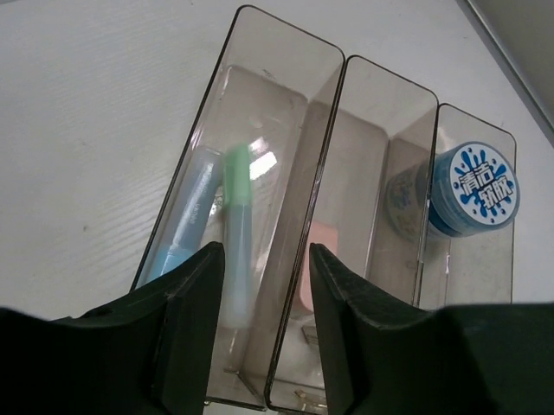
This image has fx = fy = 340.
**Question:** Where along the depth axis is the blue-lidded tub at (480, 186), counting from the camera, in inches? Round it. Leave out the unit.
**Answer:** 9

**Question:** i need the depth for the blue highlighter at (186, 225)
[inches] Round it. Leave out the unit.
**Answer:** 9

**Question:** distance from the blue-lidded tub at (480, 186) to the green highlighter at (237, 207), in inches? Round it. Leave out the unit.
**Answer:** 7

